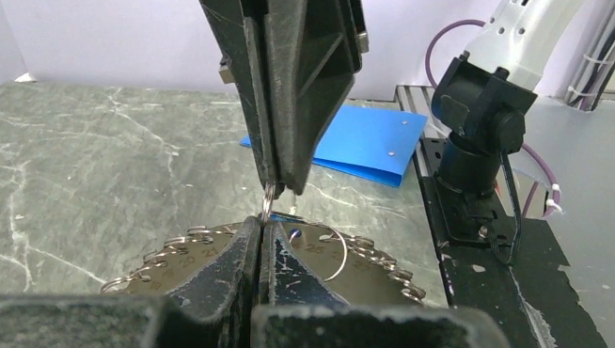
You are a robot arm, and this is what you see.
farther object (the surface at [541, 328] | the surface at [608, 105]) - the surface at [608, 105]
camera range to the surface at [612, 325] - 35.5 cm
measured depth of the surface at [246, 160] - 53.5 cm
spatial distance the surface at [608, 105] to the surface at [246, 160] - 61.4 cm
